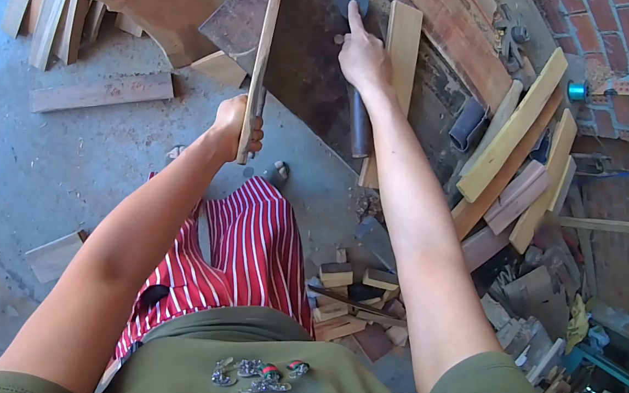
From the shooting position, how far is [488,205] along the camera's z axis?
659 mm

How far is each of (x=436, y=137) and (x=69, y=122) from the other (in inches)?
45.15

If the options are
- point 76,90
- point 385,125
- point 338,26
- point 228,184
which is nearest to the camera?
point 385,125

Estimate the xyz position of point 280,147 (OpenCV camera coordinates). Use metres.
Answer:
(-0.124, -0.182, 1.234)

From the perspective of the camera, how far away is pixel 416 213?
34.1 cm

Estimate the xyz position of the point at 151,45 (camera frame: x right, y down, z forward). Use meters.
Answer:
(-0.560, -0.522, 0.986)

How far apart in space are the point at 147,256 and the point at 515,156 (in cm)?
70.8

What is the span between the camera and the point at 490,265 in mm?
734

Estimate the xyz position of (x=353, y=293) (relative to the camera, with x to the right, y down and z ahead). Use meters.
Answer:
(0.184, 0.437, 1.473)

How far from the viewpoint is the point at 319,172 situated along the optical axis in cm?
136.2

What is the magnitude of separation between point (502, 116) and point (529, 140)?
0.116 m

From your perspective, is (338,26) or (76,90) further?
(76,90)

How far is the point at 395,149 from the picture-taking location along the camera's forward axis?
37.7 cm

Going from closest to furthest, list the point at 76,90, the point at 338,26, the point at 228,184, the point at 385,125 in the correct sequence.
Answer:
the point at 385,125 → the point at 338,26 → the point at 76,90 → the point at 228,184

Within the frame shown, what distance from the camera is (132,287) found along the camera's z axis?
268 mm

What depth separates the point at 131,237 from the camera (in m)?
0.269

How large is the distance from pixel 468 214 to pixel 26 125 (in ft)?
4.608

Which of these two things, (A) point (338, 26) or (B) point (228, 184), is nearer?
(A) point (338, 26)

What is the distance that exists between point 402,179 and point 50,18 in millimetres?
1146

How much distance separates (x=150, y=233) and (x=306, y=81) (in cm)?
32.8

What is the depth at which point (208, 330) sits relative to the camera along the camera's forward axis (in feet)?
1.144

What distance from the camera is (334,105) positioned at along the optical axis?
20.34 inches

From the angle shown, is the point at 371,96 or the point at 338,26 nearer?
the point at 371,96
